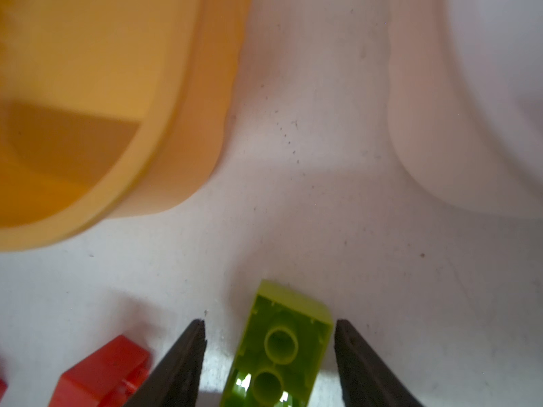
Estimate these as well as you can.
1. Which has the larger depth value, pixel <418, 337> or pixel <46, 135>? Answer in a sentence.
In terms of distance to the camera, between pixel <418, 337> and pixel <46, 135> the larger belongs to pixel <46, 135>.
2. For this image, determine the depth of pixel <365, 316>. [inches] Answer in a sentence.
From the lens, pixel <365, 316> is about 4.2 in away.
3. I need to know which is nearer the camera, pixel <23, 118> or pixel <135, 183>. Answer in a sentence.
In this photo, of pixel <23, 118> and pixel <135, 183>, the one closer to the camera is pixel <135, 183>.
